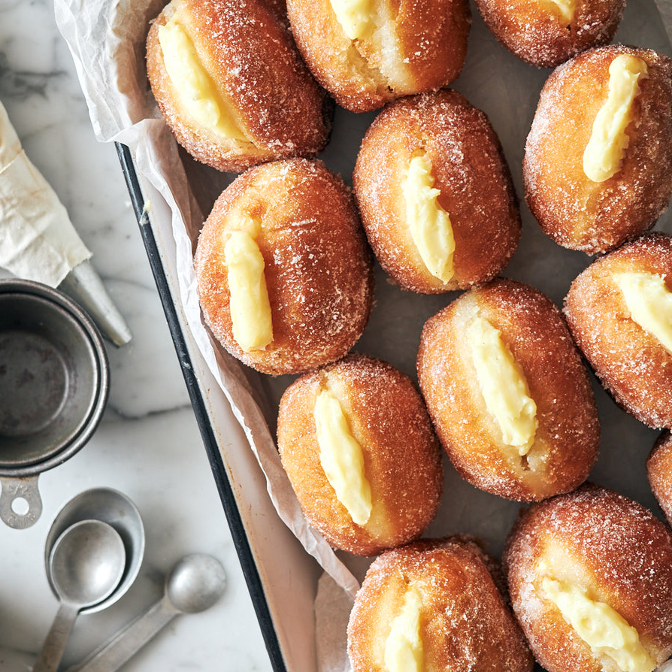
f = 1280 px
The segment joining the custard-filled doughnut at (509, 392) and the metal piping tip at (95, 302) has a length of 7.0 inches.
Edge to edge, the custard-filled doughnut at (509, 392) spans 2.9 inches.
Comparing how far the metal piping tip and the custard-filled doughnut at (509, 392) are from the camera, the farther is the metal piping tip.
